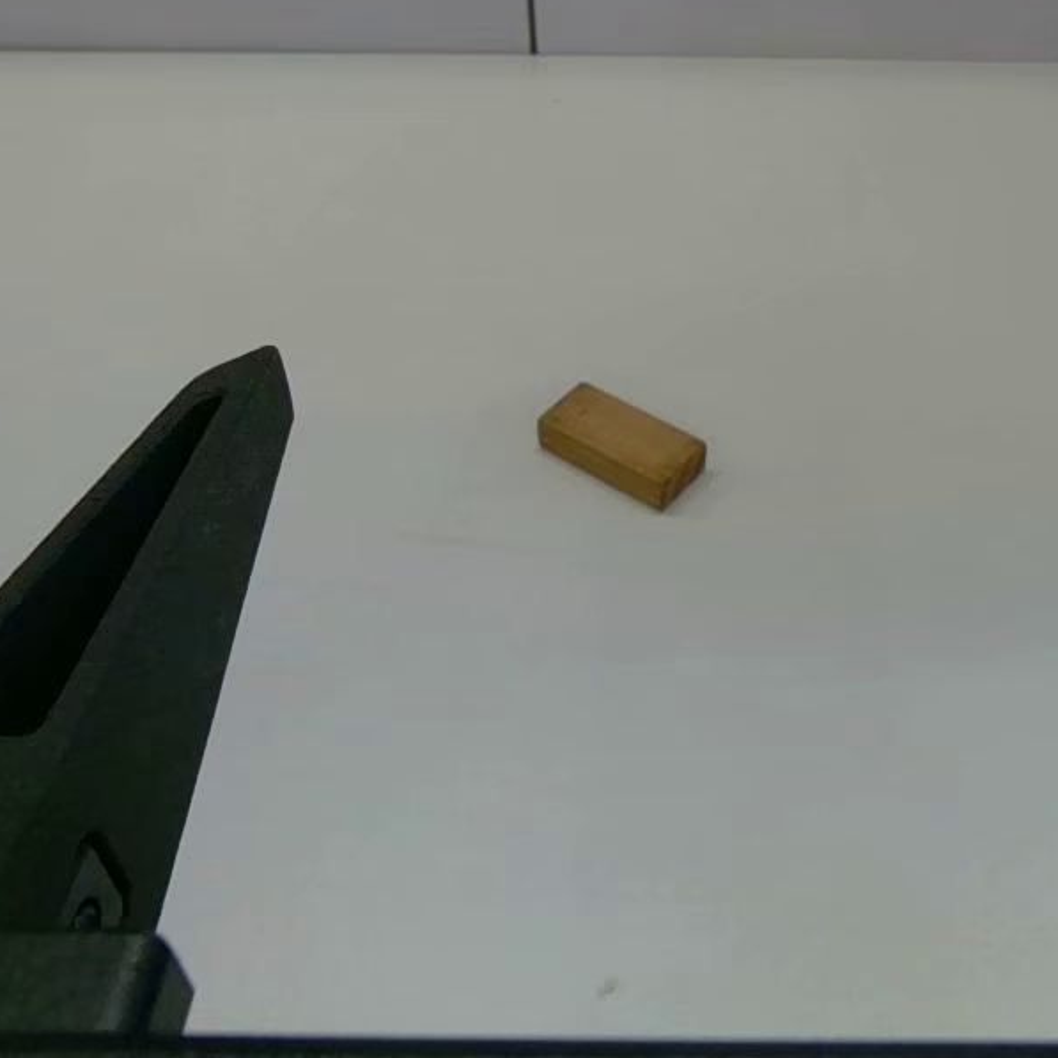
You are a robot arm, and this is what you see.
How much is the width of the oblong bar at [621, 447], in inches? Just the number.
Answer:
1.2
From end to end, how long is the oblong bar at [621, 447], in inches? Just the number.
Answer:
2.4
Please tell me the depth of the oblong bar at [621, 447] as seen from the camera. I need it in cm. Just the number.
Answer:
39.6
